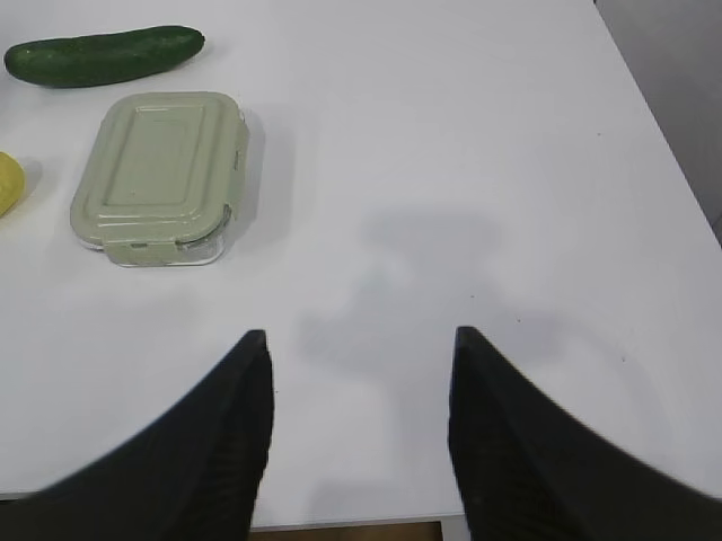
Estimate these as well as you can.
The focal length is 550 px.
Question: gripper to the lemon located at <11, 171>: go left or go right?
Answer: Left.

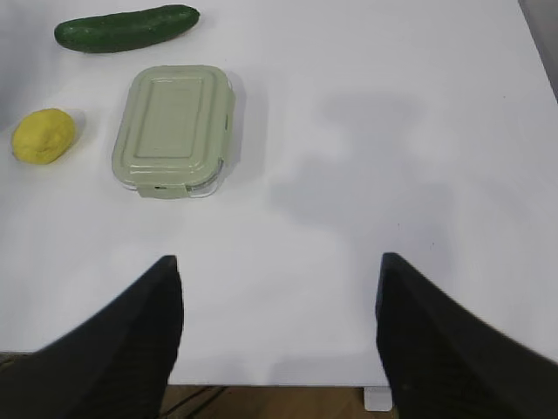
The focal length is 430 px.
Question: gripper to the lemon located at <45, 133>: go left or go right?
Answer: Left.

